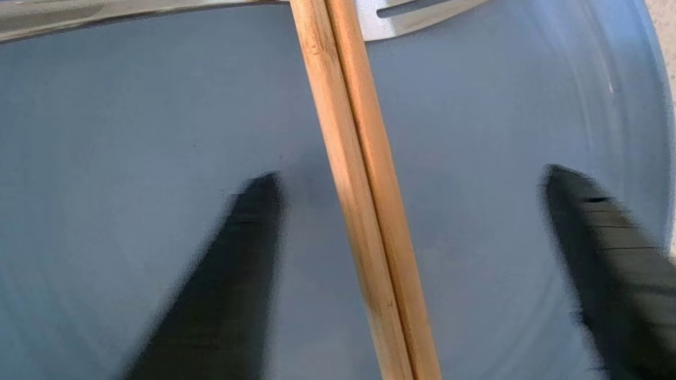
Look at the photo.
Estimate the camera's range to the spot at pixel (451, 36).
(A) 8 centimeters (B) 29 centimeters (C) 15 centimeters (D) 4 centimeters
C
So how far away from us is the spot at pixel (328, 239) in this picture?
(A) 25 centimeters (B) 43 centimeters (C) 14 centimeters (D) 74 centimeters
C
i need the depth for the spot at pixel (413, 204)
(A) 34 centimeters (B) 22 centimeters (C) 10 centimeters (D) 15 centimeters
D
